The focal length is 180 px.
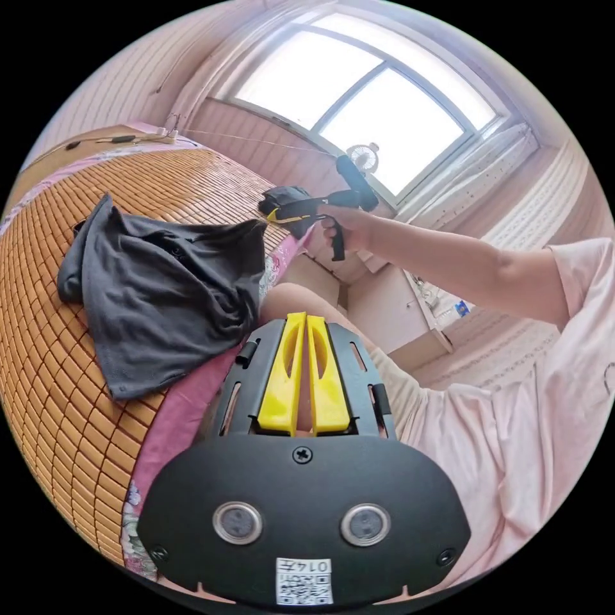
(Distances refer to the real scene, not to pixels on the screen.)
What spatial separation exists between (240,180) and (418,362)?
1461 mm

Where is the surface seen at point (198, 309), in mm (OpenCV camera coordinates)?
(-195, -7, 279)

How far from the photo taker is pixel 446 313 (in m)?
0.808

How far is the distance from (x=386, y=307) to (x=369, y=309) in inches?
7.54

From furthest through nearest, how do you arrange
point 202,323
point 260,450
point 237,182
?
point 237,182
point 202,323
point 260,450

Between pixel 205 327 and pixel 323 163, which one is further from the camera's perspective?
pixel 323 163

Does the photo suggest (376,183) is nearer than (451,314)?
No

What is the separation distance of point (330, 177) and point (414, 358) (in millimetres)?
1575

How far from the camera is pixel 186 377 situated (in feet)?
0.772

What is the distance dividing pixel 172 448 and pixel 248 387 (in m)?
0.242

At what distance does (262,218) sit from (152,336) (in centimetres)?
57.8

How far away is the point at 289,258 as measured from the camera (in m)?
0.643

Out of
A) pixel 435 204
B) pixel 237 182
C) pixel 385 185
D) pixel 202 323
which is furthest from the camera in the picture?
pixel 385 185

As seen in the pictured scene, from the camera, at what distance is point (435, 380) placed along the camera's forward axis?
34.38 inches

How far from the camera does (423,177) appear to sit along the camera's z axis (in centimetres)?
121.7

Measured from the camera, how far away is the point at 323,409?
6.5cm

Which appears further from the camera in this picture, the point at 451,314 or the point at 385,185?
the point at 385,185

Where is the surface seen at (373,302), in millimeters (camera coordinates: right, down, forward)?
(531, -101, 1457)

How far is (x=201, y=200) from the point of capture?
0.467m

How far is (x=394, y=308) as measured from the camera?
3.881ft

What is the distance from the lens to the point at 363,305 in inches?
61.80

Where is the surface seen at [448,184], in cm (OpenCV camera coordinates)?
(116.4, -108.5, 100.4)

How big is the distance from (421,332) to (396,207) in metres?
1.242
